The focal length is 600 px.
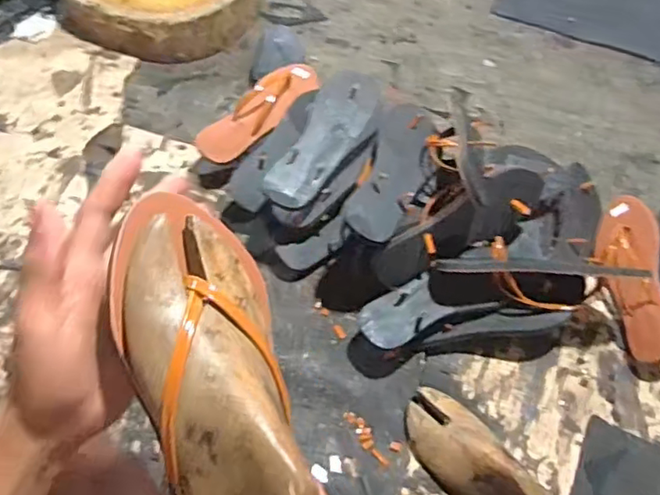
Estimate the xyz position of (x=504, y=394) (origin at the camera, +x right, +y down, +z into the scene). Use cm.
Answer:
(22.1, 18.7, 75.8)

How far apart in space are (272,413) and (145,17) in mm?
917

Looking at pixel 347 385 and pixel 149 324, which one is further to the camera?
pixel 347 385

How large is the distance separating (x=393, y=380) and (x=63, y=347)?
0.51 meters

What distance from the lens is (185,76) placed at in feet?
3.43

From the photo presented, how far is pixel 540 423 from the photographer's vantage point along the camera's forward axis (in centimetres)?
73.7

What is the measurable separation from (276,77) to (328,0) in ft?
1.17

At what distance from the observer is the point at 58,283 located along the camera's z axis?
31.6 cm

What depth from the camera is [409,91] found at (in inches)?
42.73

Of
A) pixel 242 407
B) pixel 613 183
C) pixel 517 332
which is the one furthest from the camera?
pixel 613 183

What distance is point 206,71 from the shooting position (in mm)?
1049

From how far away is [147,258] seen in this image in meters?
0.32

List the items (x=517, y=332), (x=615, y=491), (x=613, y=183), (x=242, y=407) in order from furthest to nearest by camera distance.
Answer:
1. (x=613, y=183)
2. (x=517, y=332)
3. (x=615, y=491)
4. (x=242, y=407)

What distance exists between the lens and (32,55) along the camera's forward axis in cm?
105.5

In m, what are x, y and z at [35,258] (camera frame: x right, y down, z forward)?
(-0.152, 0.005, 0.307)

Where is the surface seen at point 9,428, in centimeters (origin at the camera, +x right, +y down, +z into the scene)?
(-17.2, 9.7, 32.1)

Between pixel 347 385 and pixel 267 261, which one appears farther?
pixel 267 261

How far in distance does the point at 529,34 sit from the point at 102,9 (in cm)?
80.4

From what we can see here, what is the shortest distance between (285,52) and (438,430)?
64.8 cm

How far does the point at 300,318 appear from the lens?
2.639 feet

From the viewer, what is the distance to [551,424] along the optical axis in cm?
73.6

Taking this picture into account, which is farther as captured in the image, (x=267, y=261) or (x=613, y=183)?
(x=613, y=183)

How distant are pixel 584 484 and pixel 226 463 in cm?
56.2
